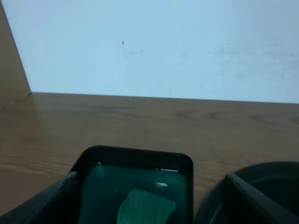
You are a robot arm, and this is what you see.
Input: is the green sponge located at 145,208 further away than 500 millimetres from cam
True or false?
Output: False.
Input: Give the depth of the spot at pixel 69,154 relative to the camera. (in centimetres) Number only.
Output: 41.2
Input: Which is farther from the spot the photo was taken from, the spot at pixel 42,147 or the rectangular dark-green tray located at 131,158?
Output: spot at pixel 42,147
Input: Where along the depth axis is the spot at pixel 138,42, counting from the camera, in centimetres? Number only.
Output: 55.5
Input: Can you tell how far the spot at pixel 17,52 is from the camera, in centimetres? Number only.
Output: 63.2
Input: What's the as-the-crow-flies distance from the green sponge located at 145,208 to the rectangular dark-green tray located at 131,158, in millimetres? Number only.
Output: 107
